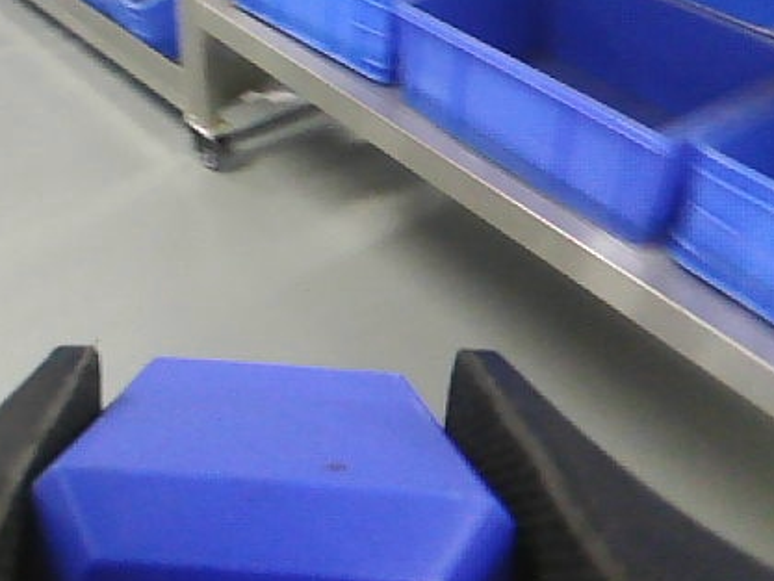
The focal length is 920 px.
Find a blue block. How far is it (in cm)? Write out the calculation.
Pixel: (245, 513)
Edge pixels: (38, 511), (505, 511)
Apparent size = 505 − 38 = 467 px
Real size ≈ 4.7 cm
Distance = focal length × real size / apparent size = 920 × 4.7 / 467 = 9.3 cm
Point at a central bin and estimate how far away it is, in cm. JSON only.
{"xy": [522, 82], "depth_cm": 117.4}
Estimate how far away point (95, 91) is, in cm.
217.7
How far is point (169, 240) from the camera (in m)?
1.732
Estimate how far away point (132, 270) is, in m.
1.664
